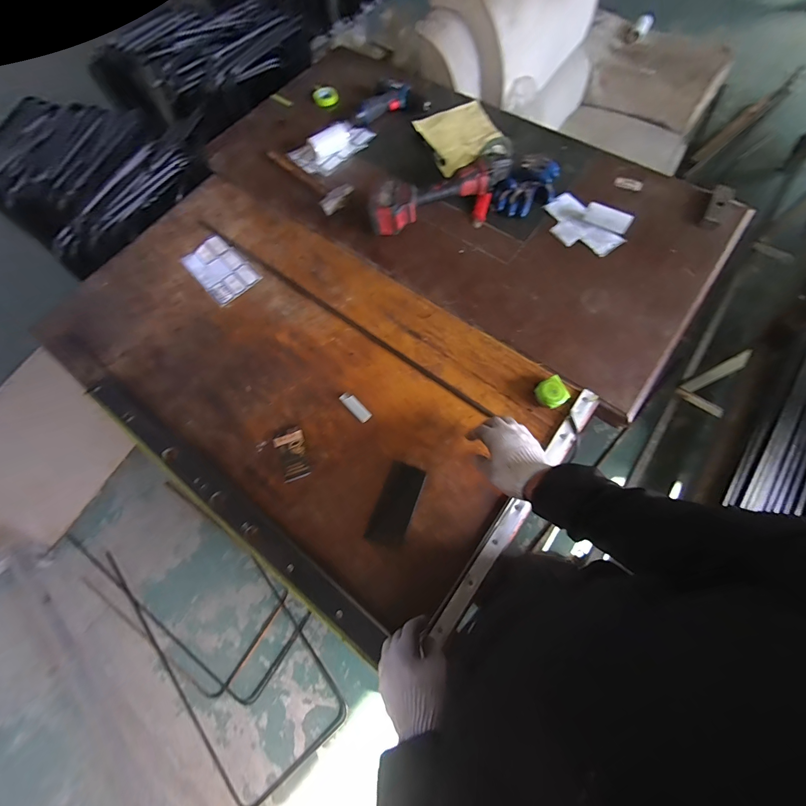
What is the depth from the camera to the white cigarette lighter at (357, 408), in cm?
72.8
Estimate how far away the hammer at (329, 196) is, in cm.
93.1
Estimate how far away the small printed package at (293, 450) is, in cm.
68.8
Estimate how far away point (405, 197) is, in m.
0.807
